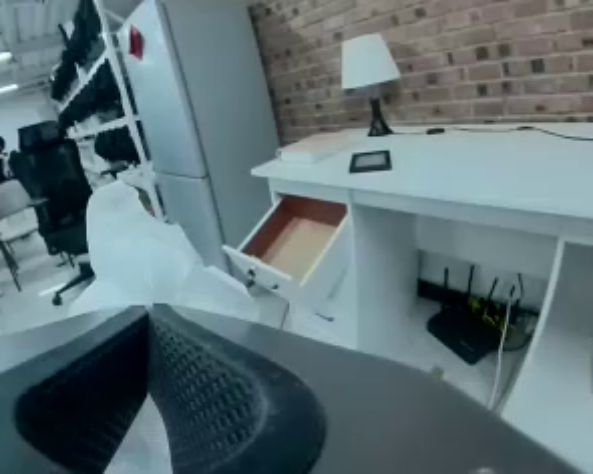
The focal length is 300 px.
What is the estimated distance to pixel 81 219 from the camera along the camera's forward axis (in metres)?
1.646

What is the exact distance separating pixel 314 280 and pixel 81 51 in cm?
210.8

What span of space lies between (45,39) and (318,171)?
4457 mm

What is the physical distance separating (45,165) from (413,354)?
2172mm

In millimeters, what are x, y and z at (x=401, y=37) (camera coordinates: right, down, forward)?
(451, -704, 1061)

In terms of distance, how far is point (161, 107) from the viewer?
4.088ft

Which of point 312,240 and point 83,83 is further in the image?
point 83,83

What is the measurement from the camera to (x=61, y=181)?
4.973ft

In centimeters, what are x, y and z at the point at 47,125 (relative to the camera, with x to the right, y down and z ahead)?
(-154.2, -66.4, 139.3)

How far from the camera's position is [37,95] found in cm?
274.1

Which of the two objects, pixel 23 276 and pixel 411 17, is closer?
pixel 411 17

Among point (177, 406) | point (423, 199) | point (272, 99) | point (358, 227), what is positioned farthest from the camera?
point (272, 99)

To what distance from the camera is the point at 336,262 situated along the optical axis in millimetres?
951

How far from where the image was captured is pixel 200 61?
1146mm

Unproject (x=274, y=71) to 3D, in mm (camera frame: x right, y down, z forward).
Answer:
(-66, -853, 1483)

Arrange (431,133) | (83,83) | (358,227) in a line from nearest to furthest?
(358,227), (431,133), (83,83)

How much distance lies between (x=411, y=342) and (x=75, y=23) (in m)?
2.430

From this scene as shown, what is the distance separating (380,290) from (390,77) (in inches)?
28.69

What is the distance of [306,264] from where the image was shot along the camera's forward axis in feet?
3.396

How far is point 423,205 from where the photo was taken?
72.7 cm

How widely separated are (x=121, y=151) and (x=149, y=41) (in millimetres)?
754

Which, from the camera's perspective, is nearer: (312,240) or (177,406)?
(177,406)

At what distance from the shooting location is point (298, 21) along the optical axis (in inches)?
49.15
